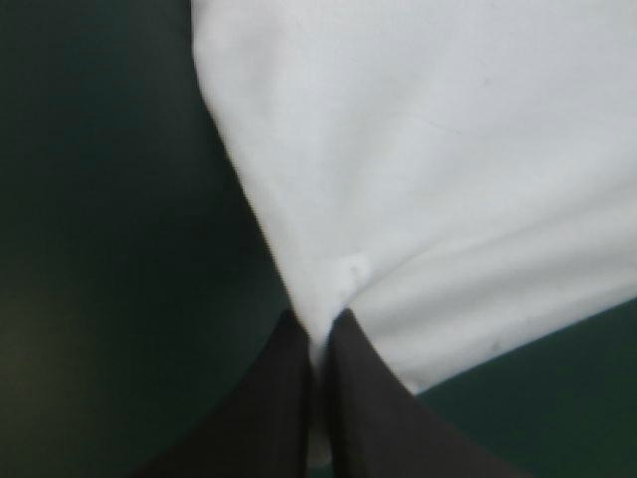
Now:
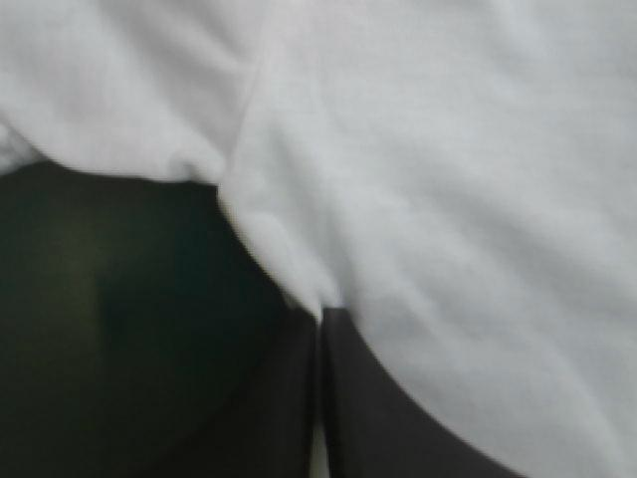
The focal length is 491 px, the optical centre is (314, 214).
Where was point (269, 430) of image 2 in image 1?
on the gripper
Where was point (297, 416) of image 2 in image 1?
on the gripper
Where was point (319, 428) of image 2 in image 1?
on the gripper
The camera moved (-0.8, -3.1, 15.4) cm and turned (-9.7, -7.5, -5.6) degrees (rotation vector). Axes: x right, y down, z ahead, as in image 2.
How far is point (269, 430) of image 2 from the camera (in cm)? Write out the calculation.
In image 1: it moves with the camera, so can't triangulate
Depth by eye: about 6.9 cm
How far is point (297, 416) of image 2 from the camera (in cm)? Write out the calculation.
In image 1: it moves with the camera, so can't triangulate
Depth by eye: about 7.5 cm
